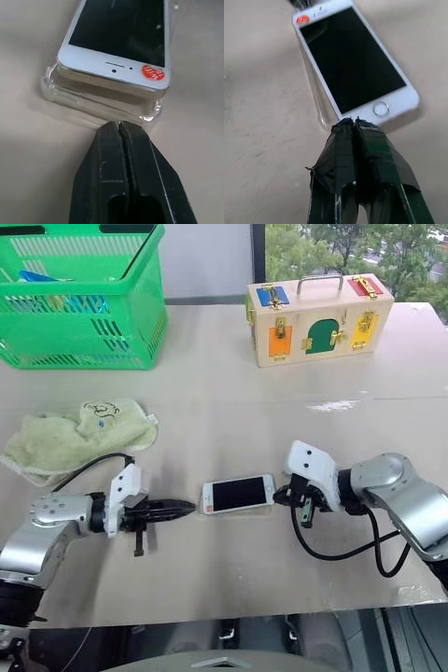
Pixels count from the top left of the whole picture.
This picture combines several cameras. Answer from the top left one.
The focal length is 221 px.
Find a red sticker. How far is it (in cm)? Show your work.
Position in the image: (153, 72)
Opposite edges: (141, 69), (163, 78)
Size in pixels = √((163 - 141)² + (78 - 69)²) = 24 px
Physical size ≈ 1.2 cm
Distance from the camera = focal length × physical size / size in pixels = 221 × 1.2 / 24 = 11.0 cm
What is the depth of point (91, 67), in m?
0.10
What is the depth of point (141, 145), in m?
0.07
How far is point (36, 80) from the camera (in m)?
0.11
